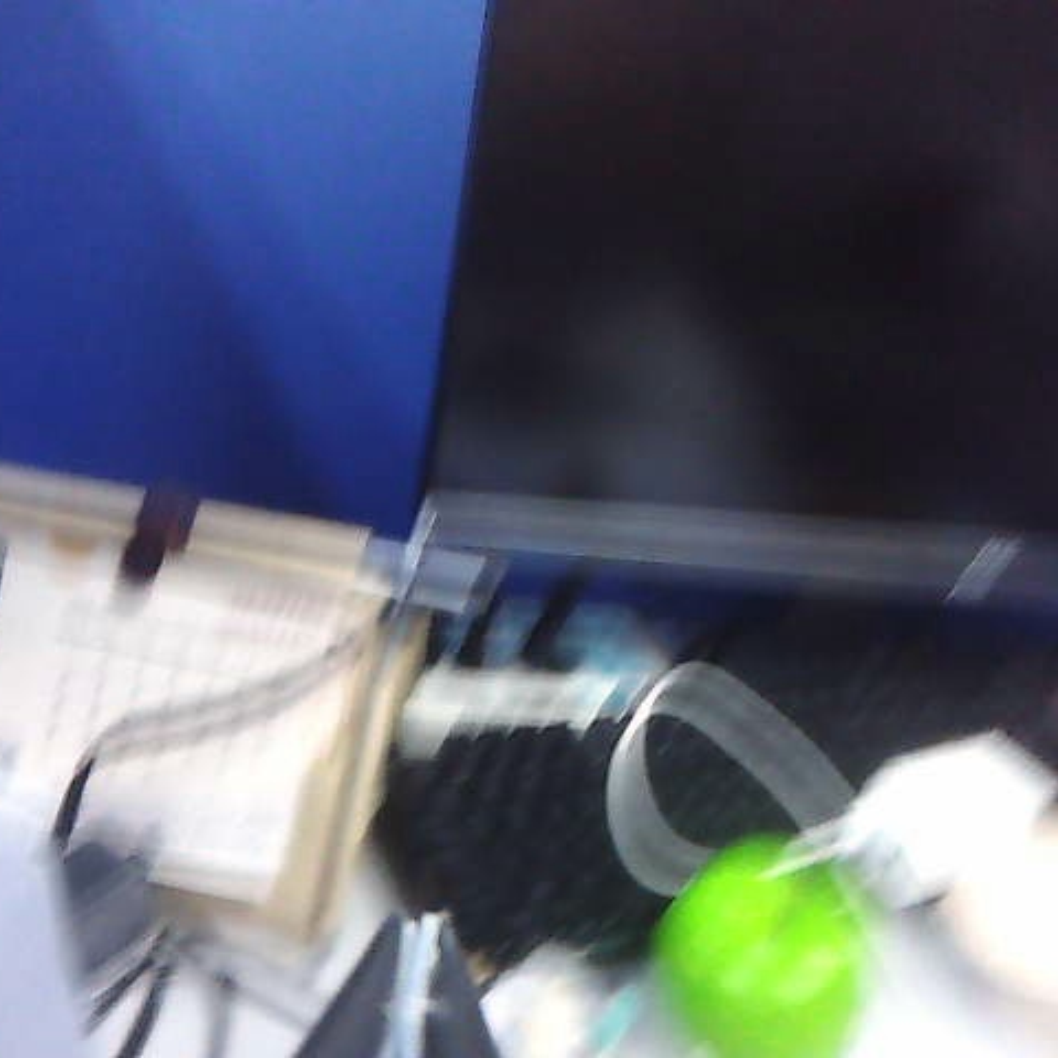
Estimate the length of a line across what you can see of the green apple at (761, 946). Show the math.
Physical size ≈ 8.0 cm
Opposite edges: (655, 946), (869, 946)
Size in pixels = 869 - 655 = 214 px
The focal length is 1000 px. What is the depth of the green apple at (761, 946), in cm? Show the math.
Depth = focal length · physical size / size in pixels = 1000 · 8.0 / 214 = 37.4 cm
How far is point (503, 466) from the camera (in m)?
0.461
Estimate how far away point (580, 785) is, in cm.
47.1
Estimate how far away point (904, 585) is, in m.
0.526
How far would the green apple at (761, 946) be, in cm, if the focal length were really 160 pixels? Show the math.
Depth = focal length · physical size / size in pixels = 160 · 8.0 / 214 = 6.0 cm
